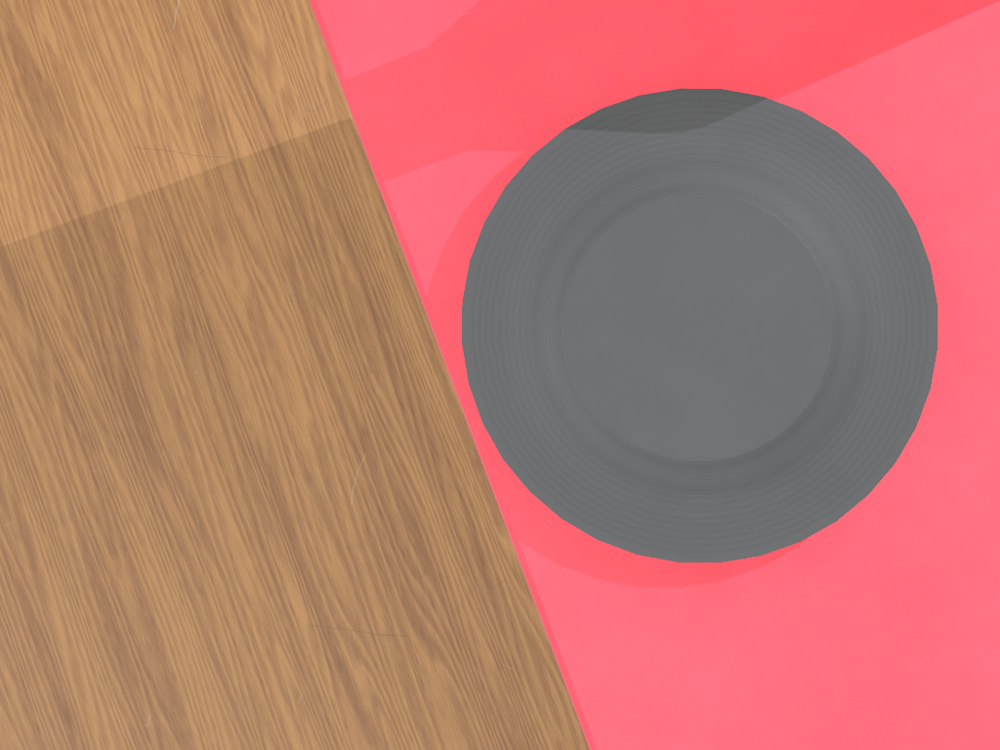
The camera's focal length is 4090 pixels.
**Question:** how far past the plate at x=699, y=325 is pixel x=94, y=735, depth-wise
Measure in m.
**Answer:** Along the optical axis, pixel x=94, y=735 is offset behind the plate at x=699, y=325 by 0.81 m.

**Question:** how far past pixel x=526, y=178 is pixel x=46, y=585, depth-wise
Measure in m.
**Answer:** Along the optical axis, pixel x=46, y=585 is offset behind pixel x=526, y=178 by 0.82 m.

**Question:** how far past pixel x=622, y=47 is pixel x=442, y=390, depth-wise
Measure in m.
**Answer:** Along the optical axis, pixel x=442, y=390 is offset behind pixel x=622, y=47 by 0.82 m.

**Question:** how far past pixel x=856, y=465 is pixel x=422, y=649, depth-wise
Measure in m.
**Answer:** Along the optical axis, pixel x=422, y=649 is offset behind pixel x=856, y=465 by 0.83 m.

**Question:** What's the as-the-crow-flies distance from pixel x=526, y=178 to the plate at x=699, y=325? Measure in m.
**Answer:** Measured point to point, pixel x=526, y=178 and the plate at x=699, y=325 are 0.09 m apart.

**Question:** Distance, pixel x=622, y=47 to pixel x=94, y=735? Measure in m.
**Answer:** From pixel x=622, y=47 to pixel x=94, y=735 it is 0.91 m.

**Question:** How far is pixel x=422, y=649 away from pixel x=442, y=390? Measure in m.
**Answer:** In the real scene, pixel x=422, y=649 and pixel x=442, y=390 are separated by 0.15 m, point to point.

